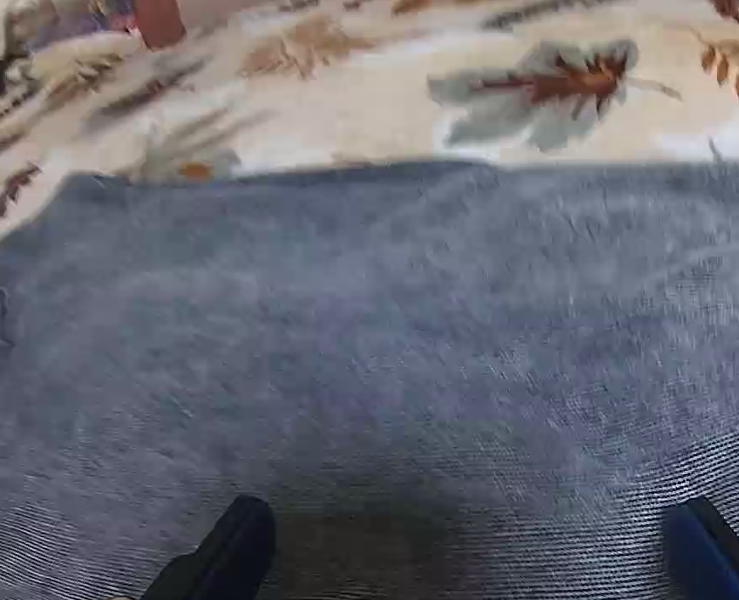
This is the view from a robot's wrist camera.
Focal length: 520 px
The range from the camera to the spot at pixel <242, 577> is 9.2cm.
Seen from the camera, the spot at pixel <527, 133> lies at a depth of 25.0cm.
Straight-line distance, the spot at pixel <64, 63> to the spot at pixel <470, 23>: 59.6cm.
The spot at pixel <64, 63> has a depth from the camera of 61.6cm.
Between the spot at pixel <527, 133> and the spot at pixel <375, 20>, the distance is 26.9cm.
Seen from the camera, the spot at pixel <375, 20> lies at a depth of 43.9cm.
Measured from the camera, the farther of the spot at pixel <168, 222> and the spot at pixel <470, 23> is the spot at pixel <470, 23>.
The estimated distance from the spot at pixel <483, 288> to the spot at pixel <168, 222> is 16.4cm.
